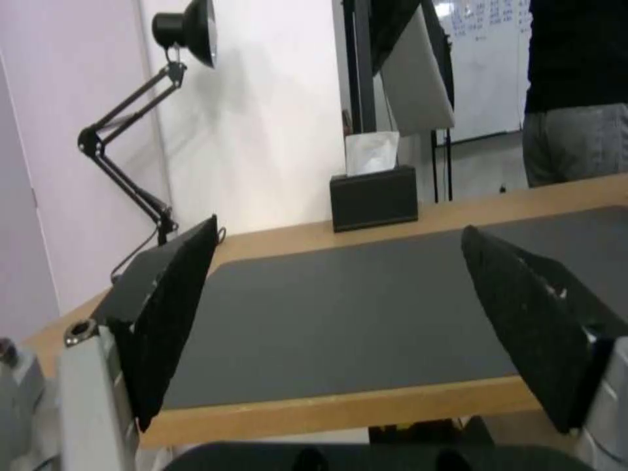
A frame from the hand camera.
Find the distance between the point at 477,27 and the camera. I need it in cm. Maybe 249.5 cm.
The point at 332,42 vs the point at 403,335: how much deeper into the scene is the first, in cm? The point at 332,42 is 50.2 cm farther back.
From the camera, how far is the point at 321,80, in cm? The depth is 86.2 cm.
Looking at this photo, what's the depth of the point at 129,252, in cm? About 97.2 cm.
